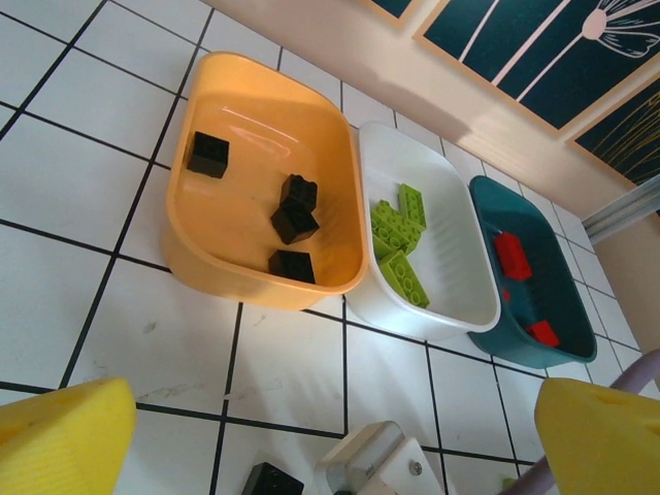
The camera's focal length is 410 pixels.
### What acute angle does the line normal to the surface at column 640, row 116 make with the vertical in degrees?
89°

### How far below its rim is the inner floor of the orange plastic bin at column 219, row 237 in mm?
62 millimetres

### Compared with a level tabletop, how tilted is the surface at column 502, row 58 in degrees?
89°

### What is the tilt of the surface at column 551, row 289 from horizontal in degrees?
85°

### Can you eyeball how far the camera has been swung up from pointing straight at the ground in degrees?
46°

